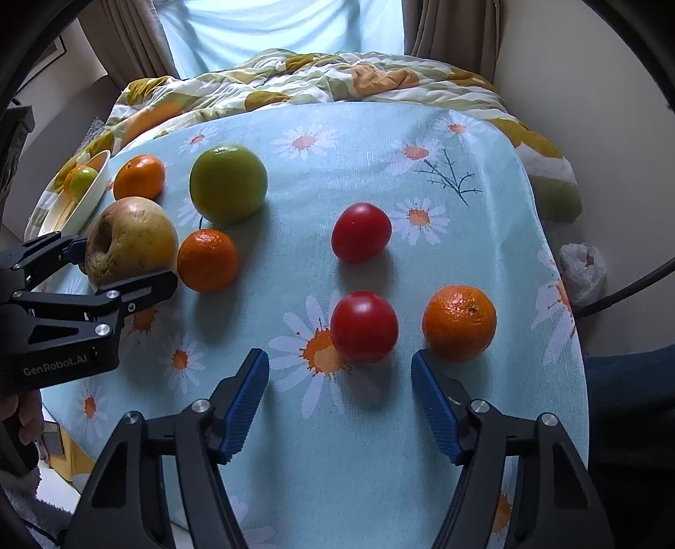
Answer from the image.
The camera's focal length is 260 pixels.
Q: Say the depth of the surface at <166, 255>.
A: In camera coordinates, the surface at <166, 255> has a depth of 0.13m.
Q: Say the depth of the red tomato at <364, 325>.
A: In camera coordinates, the red tomato at <364, 325> has a depth of 0.11m.
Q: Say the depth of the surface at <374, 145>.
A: In camera coordinates, the surface at <374, 145> has a depth of 0.20m.
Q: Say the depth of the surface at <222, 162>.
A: In camera coordinates, the surface at <222, 162> has a depth of 0.13m.
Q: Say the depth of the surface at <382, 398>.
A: In camera coordinates, the surface at <382, 398> has a depth of 0.12m.
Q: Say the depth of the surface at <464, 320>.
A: In camera coordinates, the surface at <464, 320> has a depth of 0.10m.
